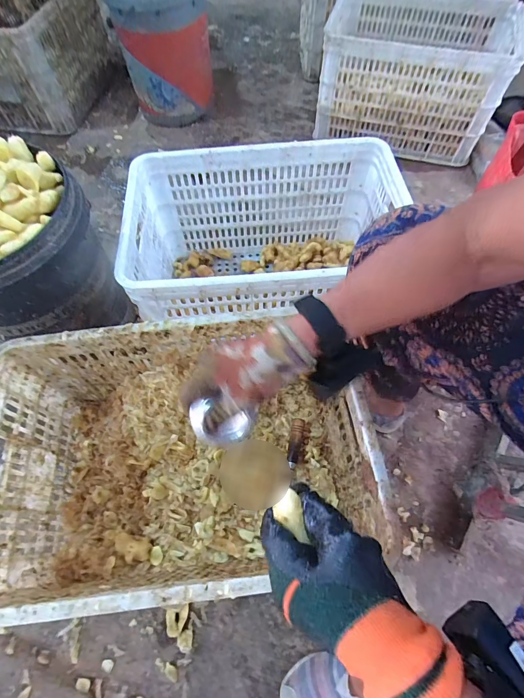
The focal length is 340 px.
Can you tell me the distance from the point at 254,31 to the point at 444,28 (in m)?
0.730

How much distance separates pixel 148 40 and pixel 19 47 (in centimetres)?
34.4

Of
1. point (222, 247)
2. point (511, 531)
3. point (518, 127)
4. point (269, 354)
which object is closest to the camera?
point (269, 354)

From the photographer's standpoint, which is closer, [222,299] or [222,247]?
[222,299]

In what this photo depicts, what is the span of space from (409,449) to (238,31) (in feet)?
5.564

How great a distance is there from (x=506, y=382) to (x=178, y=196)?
0.714 m

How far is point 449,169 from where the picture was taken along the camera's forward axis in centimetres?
111.3

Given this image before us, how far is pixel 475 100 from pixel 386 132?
0.233 meters

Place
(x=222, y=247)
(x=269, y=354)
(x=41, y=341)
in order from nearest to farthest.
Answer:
(x=269, y=354) → (x=41, y=341) → (x=222, y=247)

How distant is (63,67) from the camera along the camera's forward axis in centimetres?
109.4

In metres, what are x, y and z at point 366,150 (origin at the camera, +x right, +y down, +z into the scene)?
(0.215, -0.407, 0.732)

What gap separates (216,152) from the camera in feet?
2.313

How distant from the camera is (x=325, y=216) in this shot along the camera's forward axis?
0.872 meters

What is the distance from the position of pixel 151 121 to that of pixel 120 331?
102.9 centimetres

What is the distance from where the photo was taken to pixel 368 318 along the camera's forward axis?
1.027 feet

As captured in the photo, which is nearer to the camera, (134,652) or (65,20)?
(134,652)

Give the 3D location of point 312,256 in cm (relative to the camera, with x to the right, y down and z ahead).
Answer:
(12.2, -22.2, 85.1)

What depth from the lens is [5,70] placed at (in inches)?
40.35

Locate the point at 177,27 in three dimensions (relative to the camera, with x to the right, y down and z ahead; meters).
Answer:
(-0.235, -0.881, 0.982)

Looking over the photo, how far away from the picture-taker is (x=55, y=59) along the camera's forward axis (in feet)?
3.493

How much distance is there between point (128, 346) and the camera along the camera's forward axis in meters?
0.536

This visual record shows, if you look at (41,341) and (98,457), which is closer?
(41,341)

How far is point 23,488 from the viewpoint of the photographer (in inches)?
19.95
